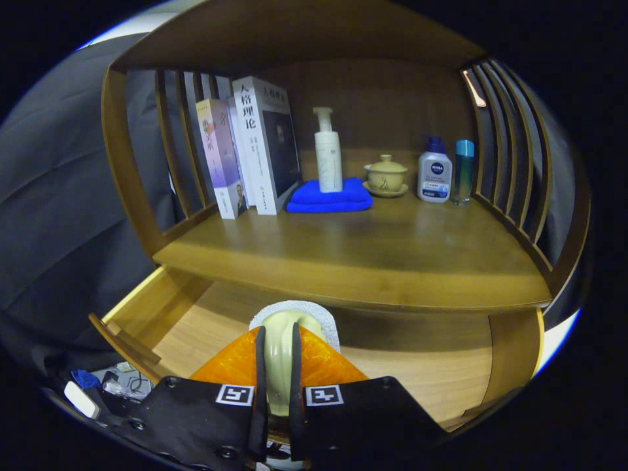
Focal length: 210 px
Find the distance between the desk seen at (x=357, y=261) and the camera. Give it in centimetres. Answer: The depth is 21.1 centimetres.
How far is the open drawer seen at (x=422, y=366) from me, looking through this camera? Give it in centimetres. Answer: 17.8 centimetres from the camera.
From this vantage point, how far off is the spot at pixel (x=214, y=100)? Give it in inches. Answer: It's 9.4 inches away.
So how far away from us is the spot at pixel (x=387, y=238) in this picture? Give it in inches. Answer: Approximately 9.7 inches.
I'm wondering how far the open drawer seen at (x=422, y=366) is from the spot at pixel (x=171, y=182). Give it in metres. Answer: Approximately 0.942 metres.
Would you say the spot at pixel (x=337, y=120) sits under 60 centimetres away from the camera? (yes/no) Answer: yes
